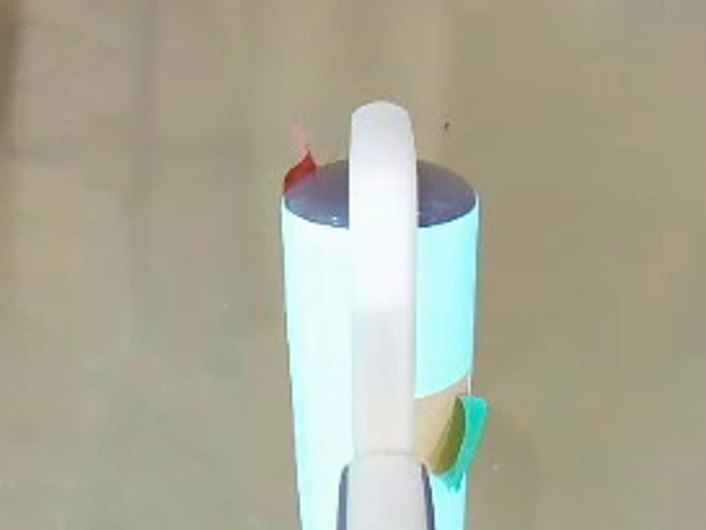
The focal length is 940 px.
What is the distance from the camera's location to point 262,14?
33.1 cm

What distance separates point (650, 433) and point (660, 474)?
1.8cm

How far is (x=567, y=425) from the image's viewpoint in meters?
0.343

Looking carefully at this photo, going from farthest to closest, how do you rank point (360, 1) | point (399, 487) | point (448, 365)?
point (360, 1)
point (448, 365)
point (399, 487)

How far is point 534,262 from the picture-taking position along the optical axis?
1.108 ft

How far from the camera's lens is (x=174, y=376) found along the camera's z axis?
0.346m

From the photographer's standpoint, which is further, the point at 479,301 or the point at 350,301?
the point at 479,301

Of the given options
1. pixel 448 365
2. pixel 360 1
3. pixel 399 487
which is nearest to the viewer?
pixel 399 487

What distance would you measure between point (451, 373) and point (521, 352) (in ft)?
0.539

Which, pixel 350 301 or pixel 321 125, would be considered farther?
pixel 321 125

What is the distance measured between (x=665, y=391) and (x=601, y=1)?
5.88 inches

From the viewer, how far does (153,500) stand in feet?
1.150

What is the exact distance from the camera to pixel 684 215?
1.096 ft

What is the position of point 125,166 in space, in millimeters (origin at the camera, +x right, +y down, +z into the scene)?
(-84, -38, 339)

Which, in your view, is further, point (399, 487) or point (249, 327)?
point (249, 327)

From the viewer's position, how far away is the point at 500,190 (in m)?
0.336

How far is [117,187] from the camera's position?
1.113ft

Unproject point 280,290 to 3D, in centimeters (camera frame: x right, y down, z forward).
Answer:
(-2.7, 0.9, 34.1)

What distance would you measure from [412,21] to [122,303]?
0.148m

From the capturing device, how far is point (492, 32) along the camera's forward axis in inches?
12.98

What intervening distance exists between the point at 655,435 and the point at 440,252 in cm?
20.7

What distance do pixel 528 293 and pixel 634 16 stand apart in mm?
111

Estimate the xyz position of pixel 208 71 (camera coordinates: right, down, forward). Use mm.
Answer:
(-53, -71, 334)
